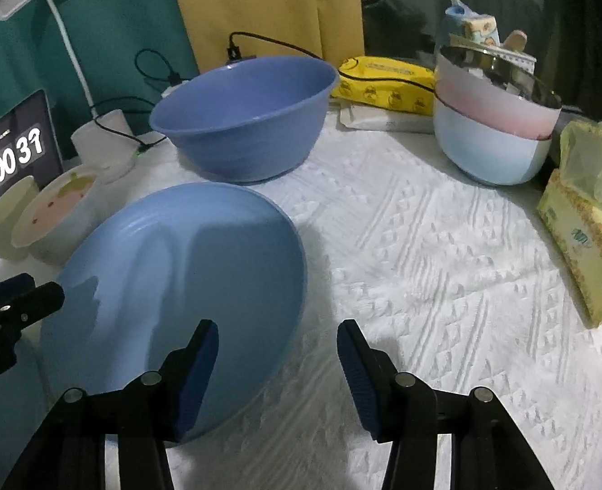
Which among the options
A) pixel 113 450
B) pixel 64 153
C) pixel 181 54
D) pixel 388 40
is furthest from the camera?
pixel 388 40

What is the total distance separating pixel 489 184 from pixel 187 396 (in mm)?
265

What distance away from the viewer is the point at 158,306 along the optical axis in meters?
0.16

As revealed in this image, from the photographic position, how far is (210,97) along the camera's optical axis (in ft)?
0.83

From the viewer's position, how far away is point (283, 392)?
4.97 inches

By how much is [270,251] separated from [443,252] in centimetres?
11.6

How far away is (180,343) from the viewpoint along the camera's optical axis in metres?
0.14

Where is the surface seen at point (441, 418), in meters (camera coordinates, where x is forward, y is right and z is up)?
(0.063, 0.043, -0.050)

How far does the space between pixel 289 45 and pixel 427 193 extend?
0.638 ft

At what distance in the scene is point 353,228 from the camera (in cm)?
19.5

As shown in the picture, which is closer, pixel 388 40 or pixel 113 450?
pixel 113 450

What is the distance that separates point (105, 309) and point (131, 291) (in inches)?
1.06

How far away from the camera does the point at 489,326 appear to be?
13.2 cm

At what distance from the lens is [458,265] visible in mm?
163

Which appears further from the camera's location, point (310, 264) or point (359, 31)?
point (359, 31)

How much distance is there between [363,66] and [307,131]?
16.7 cm

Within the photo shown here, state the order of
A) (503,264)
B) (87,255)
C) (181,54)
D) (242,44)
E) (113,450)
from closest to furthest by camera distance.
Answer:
(113,450)
(503,264)
(87,255)
(242,44)
(181,54)

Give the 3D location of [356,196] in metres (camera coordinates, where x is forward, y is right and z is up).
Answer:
(0.218, 0.045, 0.038)

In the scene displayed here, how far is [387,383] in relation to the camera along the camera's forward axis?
7.5 cm

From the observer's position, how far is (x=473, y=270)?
0.16 metres

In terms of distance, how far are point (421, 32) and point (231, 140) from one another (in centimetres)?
59.1

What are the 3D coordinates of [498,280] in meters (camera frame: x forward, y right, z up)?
(0.150, 0.131, -0.022)

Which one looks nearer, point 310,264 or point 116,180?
point 310,264
